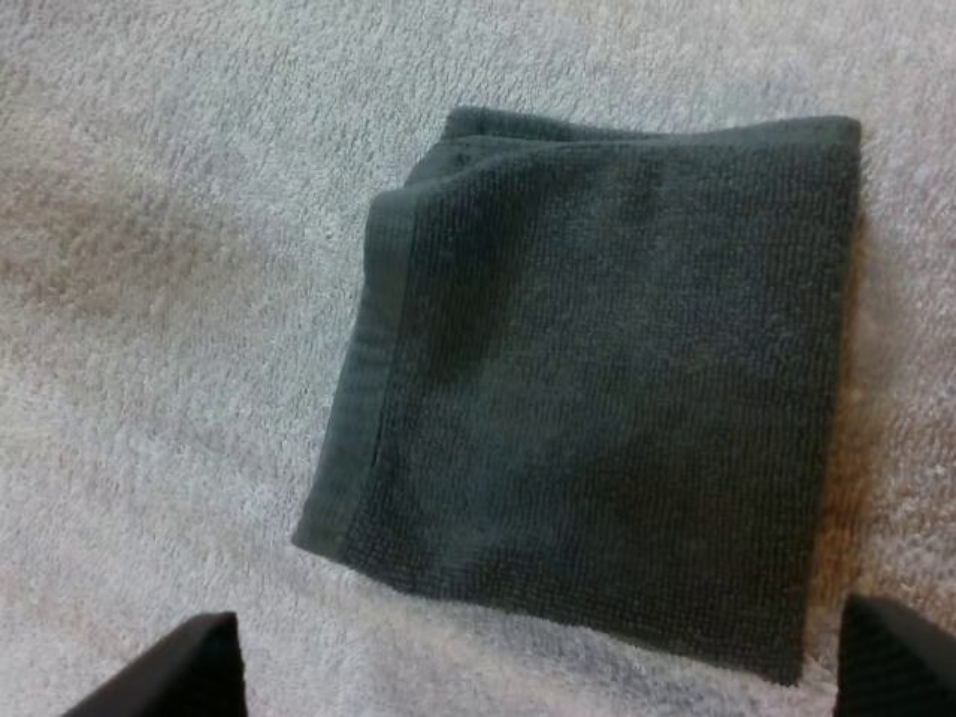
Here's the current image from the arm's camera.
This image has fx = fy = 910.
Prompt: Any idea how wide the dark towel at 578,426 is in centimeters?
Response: 15.2 cm

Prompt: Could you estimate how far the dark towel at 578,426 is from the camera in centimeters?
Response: 27.1 cm

